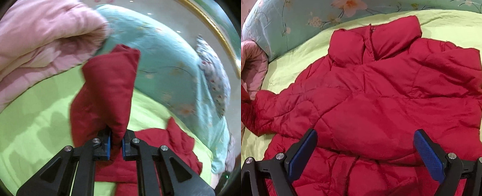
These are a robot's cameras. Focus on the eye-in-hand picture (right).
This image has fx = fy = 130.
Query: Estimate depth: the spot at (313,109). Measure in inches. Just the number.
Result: 7.7
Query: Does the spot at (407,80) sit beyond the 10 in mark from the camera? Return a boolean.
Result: False
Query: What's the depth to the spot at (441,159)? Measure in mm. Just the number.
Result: 64
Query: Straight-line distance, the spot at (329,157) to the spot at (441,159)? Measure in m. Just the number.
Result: 0.182
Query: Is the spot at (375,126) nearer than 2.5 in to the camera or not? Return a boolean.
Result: False
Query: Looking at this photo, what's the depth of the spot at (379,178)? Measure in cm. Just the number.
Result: 14.1
